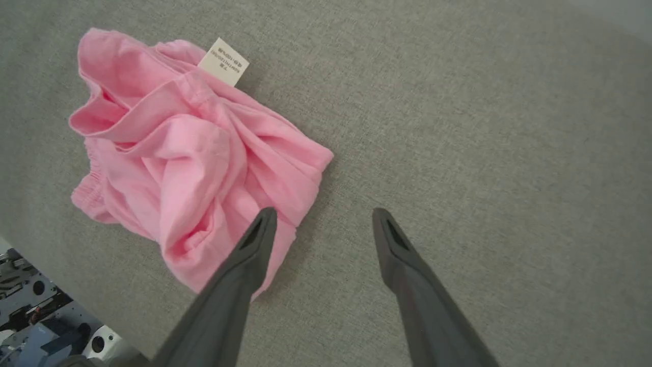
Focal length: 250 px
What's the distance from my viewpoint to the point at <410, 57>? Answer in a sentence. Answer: I'd estimate 210 mm.
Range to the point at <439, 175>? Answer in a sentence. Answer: It's 191 mm away.
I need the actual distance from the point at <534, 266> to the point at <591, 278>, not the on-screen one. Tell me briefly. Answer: About 47 mm, straight-line.
